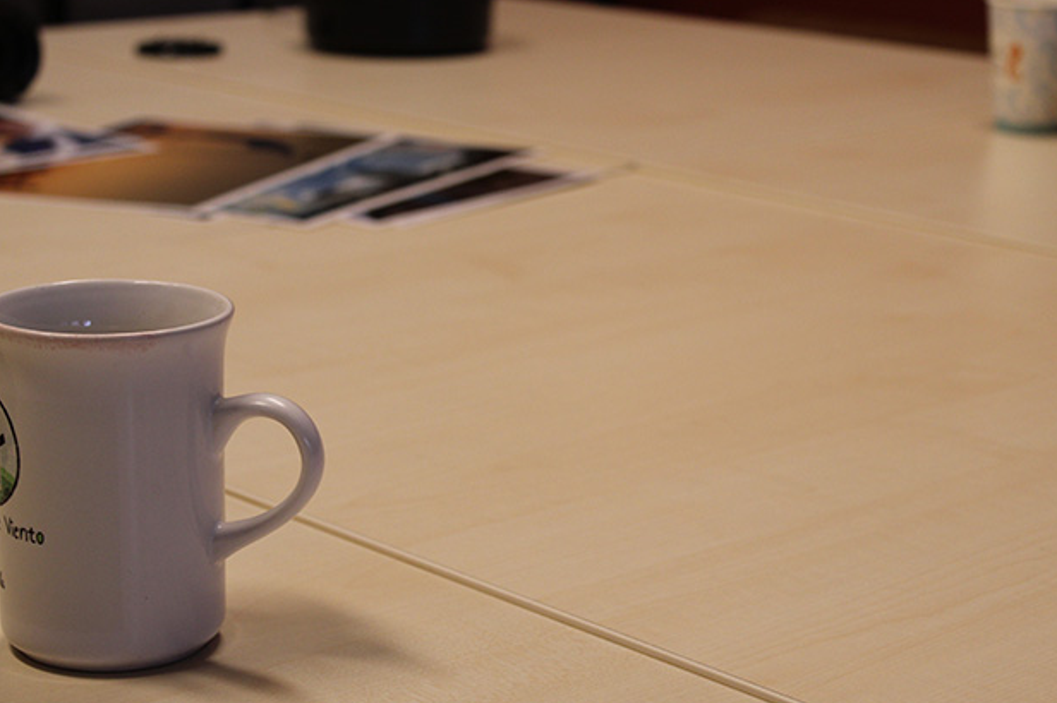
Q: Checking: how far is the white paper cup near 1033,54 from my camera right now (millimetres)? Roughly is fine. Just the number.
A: 1443
